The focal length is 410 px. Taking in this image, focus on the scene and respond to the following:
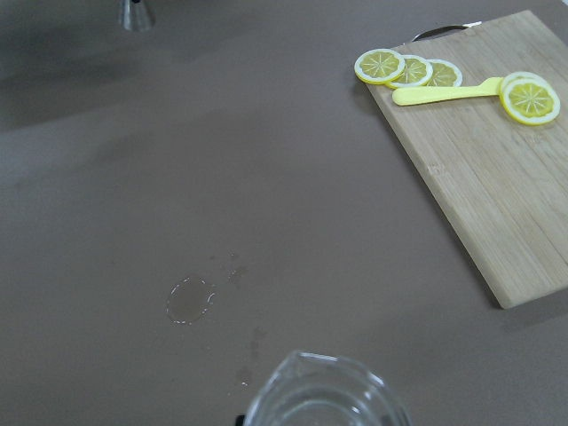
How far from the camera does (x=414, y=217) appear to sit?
0.405 m

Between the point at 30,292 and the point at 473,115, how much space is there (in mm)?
487

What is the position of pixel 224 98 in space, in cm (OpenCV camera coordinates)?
(-7.6, -14.0, 51.1)

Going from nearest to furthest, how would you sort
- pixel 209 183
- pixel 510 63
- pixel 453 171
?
1. pixel 453 171
2. pixel 209 183
3. pixel 510 63

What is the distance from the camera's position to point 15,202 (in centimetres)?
45.1

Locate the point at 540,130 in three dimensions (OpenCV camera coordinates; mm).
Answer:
(266, -84, 427)

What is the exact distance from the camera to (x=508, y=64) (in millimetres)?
479

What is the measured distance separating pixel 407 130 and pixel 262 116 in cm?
16.9

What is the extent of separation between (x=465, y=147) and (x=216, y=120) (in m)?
0.281

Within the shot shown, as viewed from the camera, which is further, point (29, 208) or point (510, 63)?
point (510, 63)

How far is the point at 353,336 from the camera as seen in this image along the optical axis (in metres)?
0.351

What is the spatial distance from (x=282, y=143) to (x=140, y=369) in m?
0.271

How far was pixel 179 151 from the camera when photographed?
0.473m

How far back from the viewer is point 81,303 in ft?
1.264

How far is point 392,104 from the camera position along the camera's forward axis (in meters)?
0.461

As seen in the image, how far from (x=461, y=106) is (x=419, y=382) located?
0.962ft

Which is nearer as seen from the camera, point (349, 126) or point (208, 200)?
point (208, 200)

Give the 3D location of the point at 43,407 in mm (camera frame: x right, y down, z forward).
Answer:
(-201, 163, 340)

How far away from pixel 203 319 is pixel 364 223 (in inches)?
7.02

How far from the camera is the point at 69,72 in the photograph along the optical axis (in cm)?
55.9

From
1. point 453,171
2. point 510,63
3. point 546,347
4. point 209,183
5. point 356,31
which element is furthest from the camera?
point 356,31

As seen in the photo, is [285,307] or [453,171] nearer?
[285,307]

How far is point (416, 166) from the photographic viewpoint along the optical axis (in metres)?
0.431
